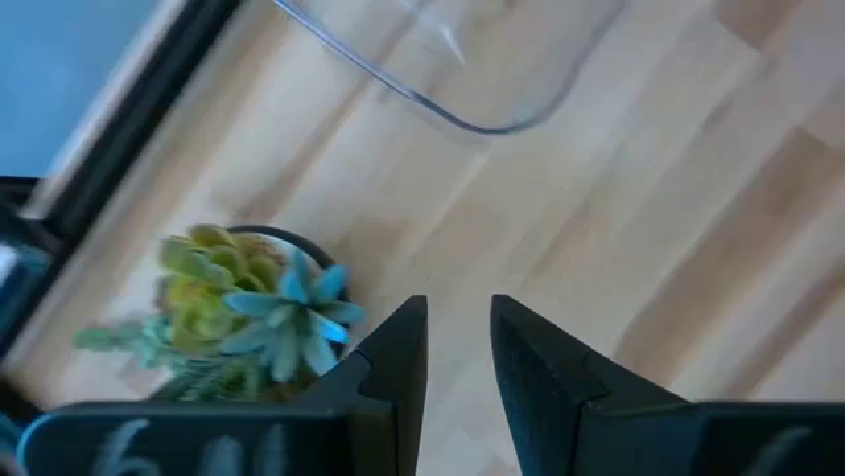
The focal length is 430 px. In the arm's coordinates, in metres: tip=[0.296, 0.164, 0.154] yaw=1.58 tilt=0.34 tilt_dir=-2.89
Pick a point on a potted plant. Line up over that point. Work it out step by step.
Potted plant: pixel (244, 311)
Going straight down, the gripper lands at: (465, 267)
Gap right in the image ~ -0.095 m
Gap up in the image ~ -0.012 m
Image right, in the arm's axes = (cos(yaw), sin(yaw)) = (cos(1.58), sin(1.58)) = (-0.009, 1.000)
Image up, in the arm's axes = (-sin(yaw), cos(yaw)) = (-1.000, -0.009)
Move = gap right * image right + gap up * image up = -0.095 * (-0.009, 1.000) + (-0.012) * (-1.000, -0.009) = (0.013, -0.095) m
New position = tip + move = (0.296, 0.164) + (0.013, -0.095) = (0.309, 0.069) m
Length of the move = sqrt(0.013**2 + (-0.095)**2) = 0.096 m
Lined up before the move (within 0.02 m)? 0.096 >= 0.02, so no
